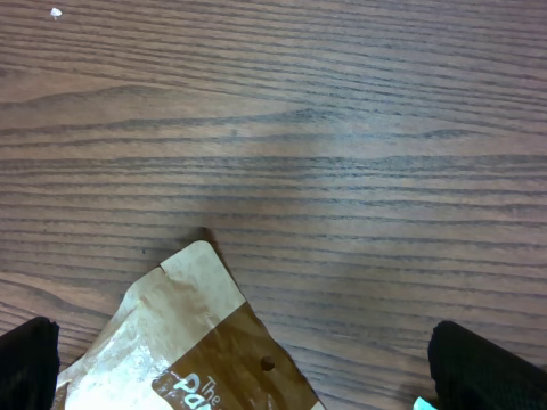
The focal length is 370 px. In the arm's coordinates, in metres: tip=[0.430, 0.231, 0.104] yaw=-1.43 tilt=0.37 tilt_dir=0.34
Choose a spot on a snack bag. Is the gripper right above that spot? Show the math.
Snack bag: pixel (184, 353)
Spot straight below the gripper: (268, 254)
Offset right in the image ≈ -0.040 m
Offset up in the image ≈ -0.046 m
Image right, in the arm's axes = (cos(yaw), sin(yaw)) = (cos(-1.43), sin(-1.43)) = (0.140, -0.990)
Image up, in the arm's axes = (-sin(yaw), cos(yaw)) = (0.990, 0.140)
Move = offset right · image right + offset up · image up = -0.040 · (0.140, -0.990) + (-0.046) · (0.990, 0.140) = (-0.051, 0.033) m
Goal = tip + move = (0.430, 0.231) + (-0.051, 0.033) = (0.379, 0.264) m
Distance to move = √((-0.051)² + 0.033²) = 0.061 m
Lined up (within 0.02 m)? 0.061 ≥ 0.02, so no
